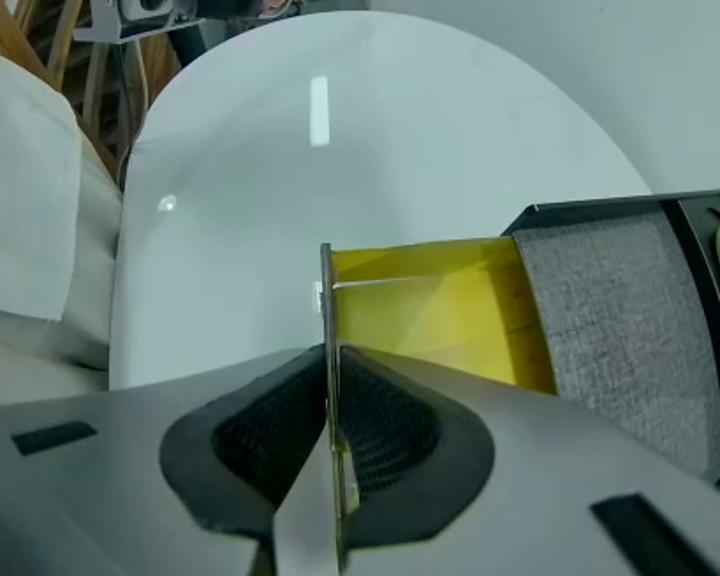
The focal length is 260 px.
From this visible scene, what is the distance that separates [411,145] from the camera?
0.217 metres

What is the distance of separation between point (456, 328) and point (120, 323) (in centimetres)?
24.1

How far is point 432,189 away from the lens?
205mm

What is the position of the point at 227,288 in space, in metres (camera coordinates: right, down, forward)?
(-0.093, 0.003, 0.177)

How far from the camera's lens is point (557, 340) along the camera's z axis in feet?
0.371

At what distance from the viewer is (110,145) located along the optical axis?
0.702m

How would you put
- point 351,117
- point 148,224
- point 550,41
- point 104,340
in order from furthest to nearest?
point 550,41
point 351,117
point 148,224
point 104,340

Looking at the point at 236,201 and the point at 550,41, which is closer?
the point at 236,201

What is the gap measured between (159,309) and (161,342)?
0.025 metres

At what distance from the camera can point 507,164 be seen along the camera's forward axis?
21.6 cm

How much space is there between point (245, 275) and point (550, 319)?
18.4cm

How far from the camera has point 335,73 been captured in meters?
0.245

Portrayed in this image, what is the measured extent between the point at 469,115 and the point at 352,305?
0.772 feet

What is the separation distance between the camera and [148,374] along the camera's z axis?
6.20 inches

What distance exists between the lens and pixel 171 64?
90.4 cm

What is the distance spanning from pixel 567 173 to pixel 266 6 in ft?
0.968

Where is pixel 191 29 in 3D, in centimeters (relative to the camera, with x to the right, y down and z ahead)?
(-97.1, -143.1, 87.5)

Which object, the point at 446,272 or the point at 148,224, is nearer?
the point at 446,272

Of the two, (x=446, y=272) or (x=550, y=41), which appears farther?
(x=550, y=41)

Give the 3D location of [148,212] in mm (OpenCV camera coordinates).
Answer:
(-189, -59, 189)

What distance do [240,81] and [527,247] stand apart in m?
0.341

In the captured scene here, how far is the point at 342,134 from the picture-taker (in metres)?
0.218

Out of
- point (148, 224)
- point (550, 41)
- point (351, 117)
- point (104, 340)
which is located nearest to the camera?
point (104, 340)
